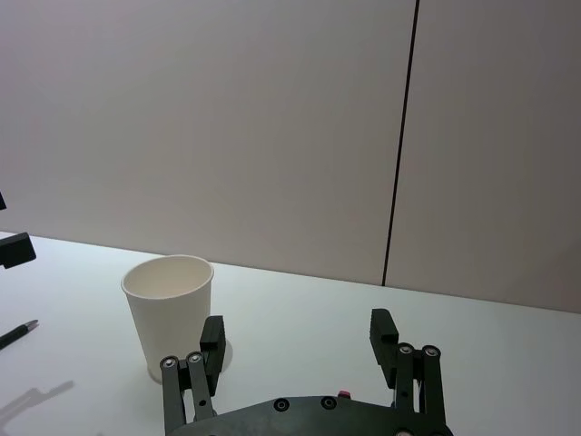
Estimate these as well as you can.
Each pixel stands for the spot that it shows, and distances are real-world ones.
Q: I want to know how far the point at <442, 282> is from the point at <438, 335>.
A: 11 centimetres
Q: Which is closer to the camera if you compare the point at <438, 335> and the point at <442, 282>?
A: the point at <438, 335>
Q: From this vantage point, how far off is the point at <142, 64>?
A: 53 centimetres
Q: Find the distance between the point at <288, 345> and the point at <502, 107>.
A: 38 centimetres
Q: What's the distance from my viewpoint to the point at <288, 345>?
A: 43 centimetres
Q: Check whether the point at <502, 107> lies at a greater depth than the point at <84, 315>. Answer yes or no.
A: no
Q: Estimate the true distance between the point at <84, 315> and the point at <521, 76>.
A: 63 centimetres
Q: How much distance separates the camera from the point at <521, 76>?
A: 41 centimetres
